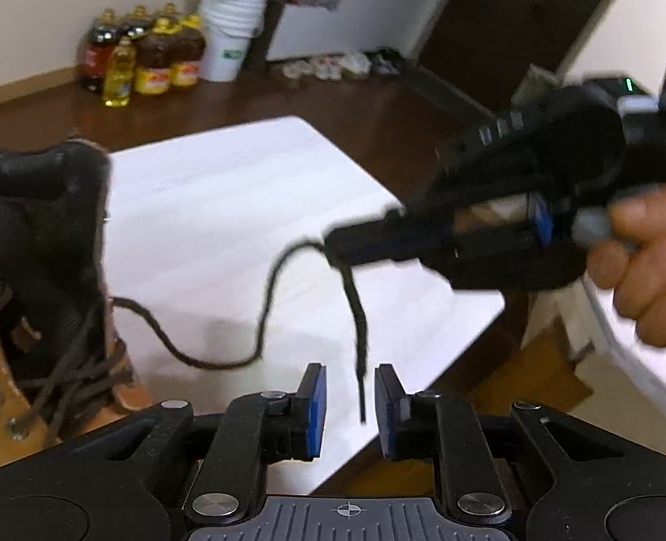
### how much further is the white bucket at (226, 37) than the dark brown shoelace at (226, 365) from the cam
140.4 cm

### Would you say the tan boot at (9, 302) or the point at (555, 71) is farther from the camera?
the point at (555, 71)

### How much farther away does the point at (308, 208) sit than the point at (583, 476)?
47.2 cm

### How far back from the lens is the white table at (238, 205)?
49.4 cm

### Tell me which of the point at (496, 4) and the point at (185, 28) sits nearer to the lens.
the point at (185, 28)

### How far is the point at (58, 170) from where the picture was taken?
18.0 cm

### the camera and the point at (378, 34) less than 100 cm apart? Reply YES or NO.
NO

### I'm wondering how far the white table at (238, 205) is from the tan boot at (9, 302).
32.5 cm

